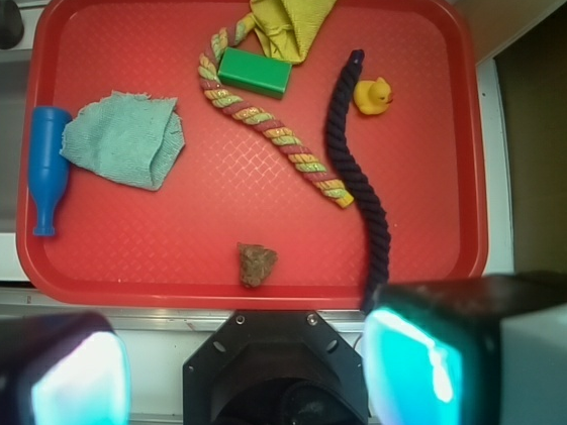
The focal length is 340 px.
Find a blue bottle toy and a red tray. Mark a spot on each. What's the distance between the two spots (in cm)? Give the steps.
Blue bottle toy: pixel (46, 168), depth ≈ 25.9 cm
Red tray: pixel (194, 262), depth ≈ 28.2 cm
Offset across the image ≈ 13.9 cm
Depth offset = 28.2 − 25.9 = 2.3 cm
Distance = √(offset across the image² + depth offset²) = √(13.9² + 2.3²) = 14.1 cm
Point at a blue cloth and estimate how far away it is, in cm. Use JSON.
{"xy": [125, 139], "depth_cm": 28.0}
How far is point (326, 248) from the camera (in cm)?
28.6
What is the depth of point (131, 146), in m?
0.278
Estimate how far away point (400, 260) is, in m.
0.286
